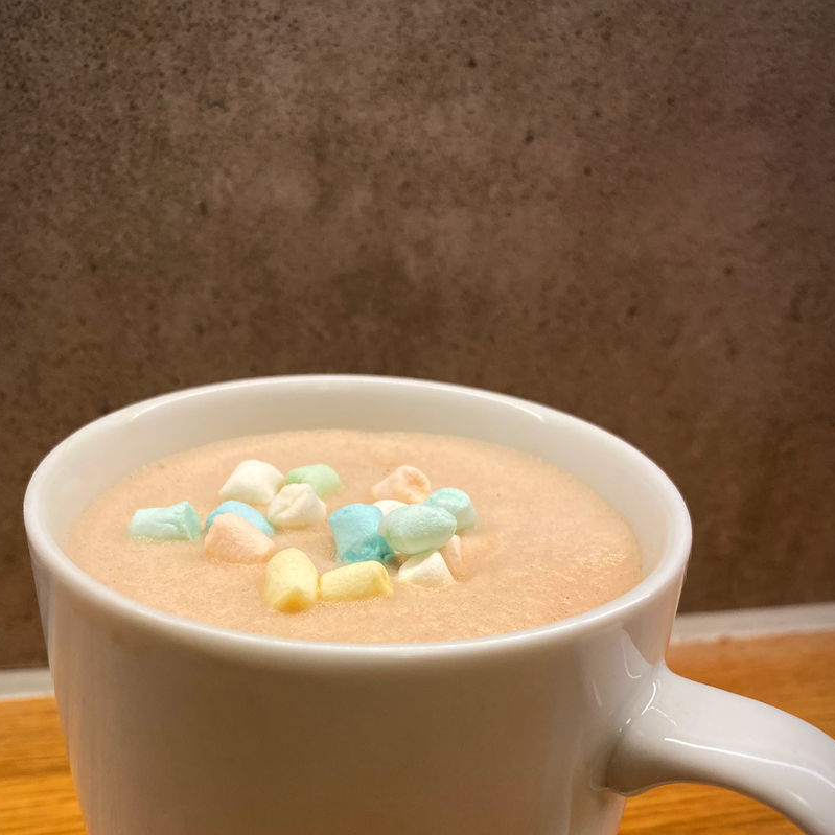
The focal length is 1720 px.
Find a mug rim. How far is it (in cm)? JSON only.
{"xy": [345, 651], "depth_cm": 20.3}
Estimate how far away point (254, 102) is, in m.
0.333
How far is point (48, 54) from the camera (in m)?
0.319
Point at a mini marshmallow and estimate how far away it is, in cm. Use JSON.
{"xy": [417, 528], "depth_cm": 24.0}
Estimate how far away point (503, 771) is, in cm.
21.5
